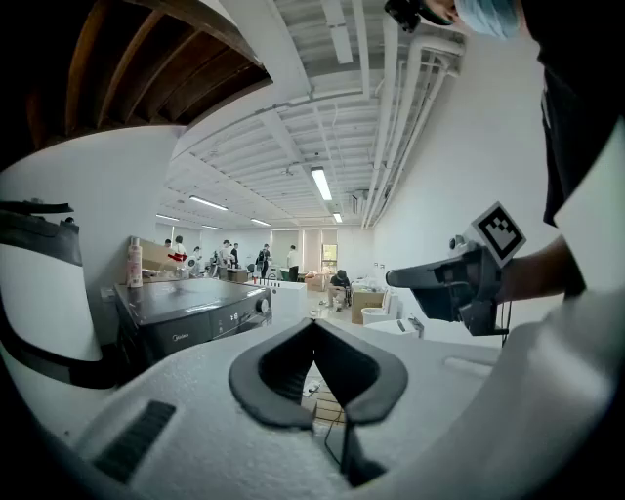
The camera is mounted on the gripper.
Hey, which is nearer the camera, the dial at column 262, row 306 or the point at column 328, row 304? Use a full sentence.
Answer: Between the dial at column 262, row 306 and the point at column 328, row 304, the one more in the foreground is the dial at column 262, row 306.
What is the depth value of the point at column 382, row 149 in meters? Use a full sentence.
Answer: The z-distance from the camera to the point at column 382, row 149 is 1.48 m.
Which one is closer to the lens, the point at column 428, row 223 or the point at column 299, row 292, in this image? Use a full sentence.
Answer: Between the point at column 299, row 292 and the point at column 428, row 223, the nearer to the camera turns out to be the point at column 428, row 223.
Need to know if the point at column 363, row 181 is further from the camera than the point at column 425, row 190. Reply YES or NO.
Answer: YES.
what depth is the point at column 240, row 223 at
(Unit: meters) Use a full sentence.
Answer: The distance between the lens and the point at column 240, row 223 is 4.66 m.
